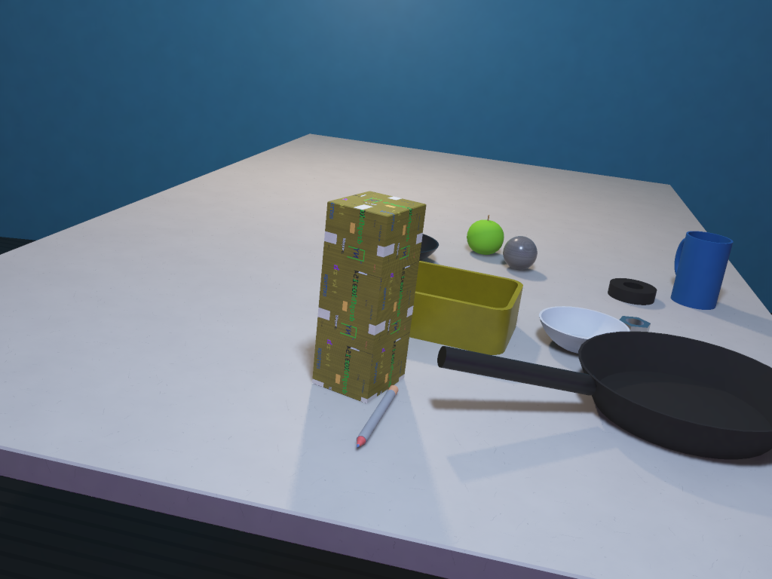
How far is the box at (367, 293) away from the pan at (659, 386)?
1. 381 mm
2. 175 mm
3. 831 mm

1.

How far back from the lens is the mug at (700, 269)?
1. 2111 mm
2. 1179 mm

2.

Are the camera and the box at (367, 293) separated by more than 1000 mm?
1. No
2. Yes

1.

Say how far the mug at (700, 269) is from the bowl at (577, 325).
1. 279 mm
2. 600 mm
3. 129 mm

1.

